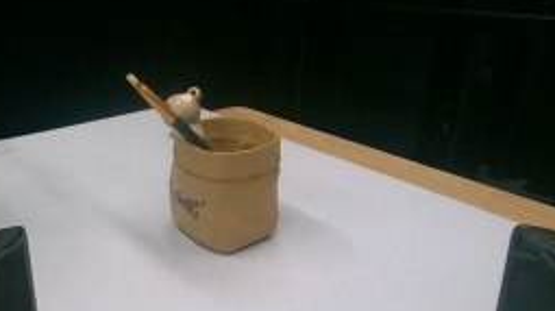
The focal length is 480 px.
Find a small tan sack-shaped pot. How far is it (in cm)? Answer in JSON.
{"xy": [223, 179], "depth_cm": 30.8}
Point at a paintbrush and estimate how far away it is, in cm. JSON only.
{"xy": [173, 118], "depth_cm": 31.8}
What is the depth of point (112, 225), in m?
0.376
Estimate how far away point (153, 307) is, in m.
0.284
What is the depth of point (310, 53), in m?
1.499
